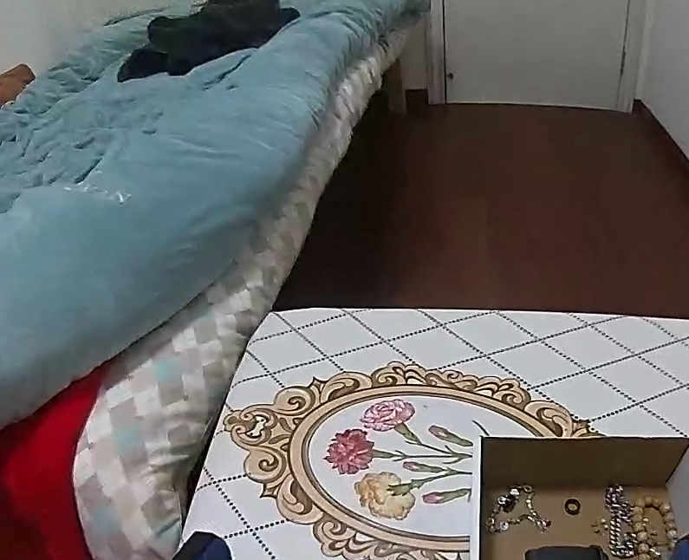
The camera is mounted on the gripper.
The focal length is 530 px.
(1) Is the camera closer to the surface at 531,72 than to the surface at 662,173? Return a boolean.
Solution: False
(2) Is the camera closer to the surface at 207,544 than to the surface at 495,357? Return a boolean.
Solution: True
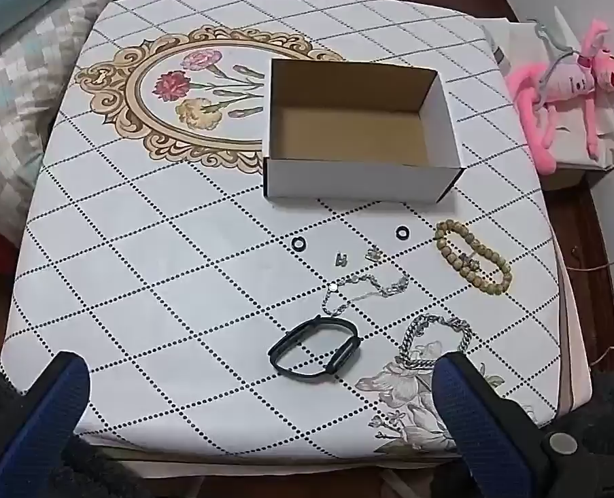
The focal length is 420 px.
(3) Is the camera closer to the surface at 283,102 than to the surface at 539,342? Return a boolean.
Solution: False
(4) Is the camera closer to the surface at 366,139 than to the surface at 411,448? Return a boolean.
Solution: False
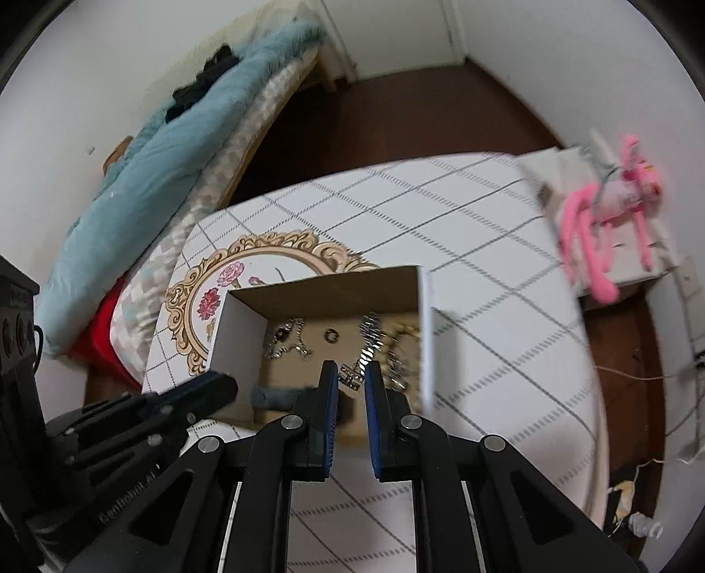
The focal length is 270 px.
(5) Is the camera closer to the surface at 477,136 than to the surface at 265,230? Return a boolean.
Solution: False
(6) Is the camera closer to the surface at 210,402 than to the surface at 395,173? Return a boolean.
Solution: True
